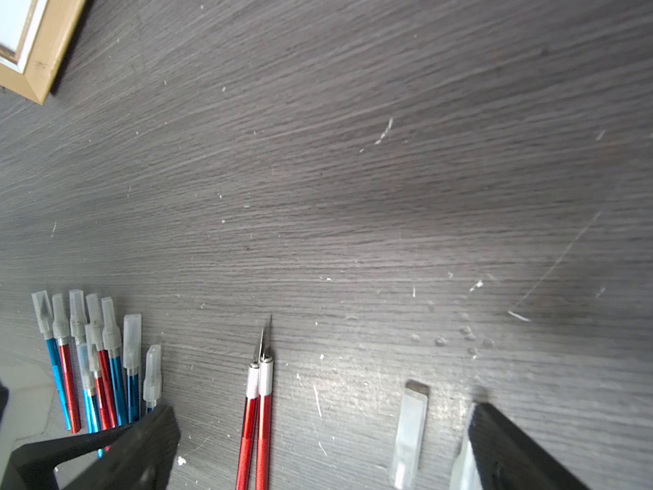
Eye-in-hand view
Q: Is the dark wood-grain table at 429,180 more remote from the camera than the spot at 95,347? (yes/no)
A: no
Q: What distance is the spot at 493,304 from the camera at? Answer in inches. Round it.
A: Estimated at 5 in.
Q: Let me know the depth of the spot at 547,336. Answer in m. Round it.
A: Roughly 0.12 m from the viewpoint.
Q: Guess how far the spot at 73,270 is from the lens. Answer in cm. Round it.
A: It's roughly 31 cm from the lens.
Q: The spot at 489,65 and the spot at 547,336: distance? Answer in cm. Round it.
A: My estimate is 10 cm.
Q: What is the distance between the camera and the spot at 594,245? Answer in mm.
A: Estimated at 105 mm.
